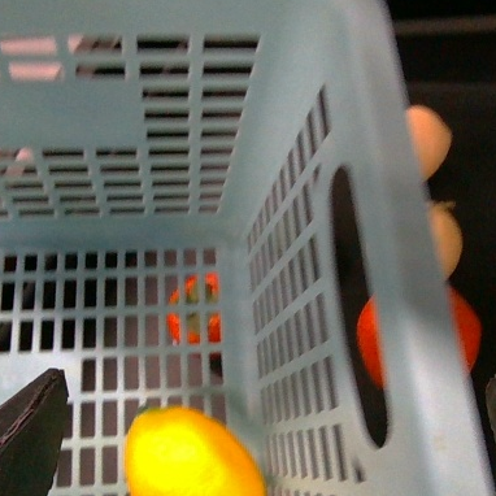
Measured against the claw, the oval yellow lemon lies left.
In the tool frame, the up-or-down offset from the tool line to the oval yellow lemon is 15 cm down.
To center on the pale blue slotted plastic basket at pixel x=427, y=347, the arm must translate right.
